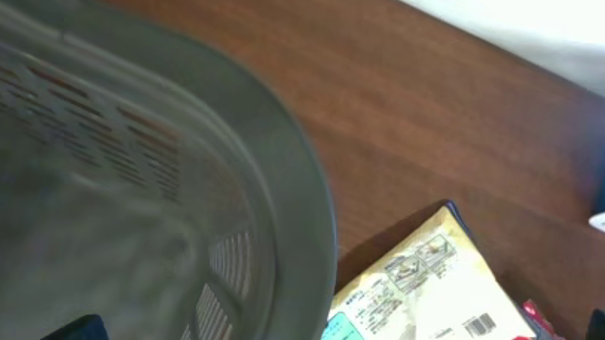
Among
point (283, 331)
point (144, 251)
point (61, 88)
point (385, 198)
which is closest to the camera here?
point (283, 331)

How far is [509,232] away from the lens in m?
0.455

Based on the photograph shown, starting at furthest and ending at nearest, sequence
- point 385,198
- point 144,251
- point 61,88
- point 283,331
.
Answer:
1. point 385,198
2. point 144,251
3. point 61,88
4. point 283,331

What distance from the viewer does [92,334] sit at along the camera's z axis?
94 mm

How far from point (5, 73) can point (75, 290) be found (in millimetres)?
219

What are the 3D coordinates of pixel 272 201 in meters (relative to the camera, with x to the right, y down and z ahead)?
(-0.008, 0.009, 0.145)

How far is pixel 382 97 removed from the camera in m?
0.459

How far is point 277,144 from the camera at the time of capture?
148 millimetres

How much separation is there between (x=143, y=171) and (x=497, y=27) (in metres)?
0.361

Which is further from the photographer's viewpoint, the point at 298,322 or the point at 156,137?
the point at 156,137

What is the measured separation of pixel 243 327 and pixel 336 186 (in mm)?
302

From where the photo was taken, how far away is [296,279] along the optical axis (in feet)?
0.461

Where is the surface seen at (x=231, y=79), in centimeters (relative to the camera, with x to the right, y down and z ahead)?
(-2.2, -2.8, 15.2)

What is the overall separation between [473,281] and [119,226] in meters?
0.293

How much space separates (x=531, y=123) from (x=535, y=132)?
10mm

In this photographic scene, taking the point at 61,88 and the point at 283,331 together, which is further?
the point at 61,88

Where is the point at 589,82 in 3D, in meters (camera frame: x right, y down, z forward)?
(0.306, -0.094, 0.484)

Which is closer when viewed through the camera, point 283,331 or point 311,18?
point 283,331

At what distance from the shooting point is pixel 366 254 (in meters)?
0.433

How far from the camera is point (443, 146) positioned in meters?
0.460

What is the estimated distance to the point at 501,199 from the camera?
1.507ft

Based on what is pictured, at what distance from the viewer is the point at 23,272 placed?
0.371m

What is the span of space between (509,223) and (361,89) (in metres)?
0.195
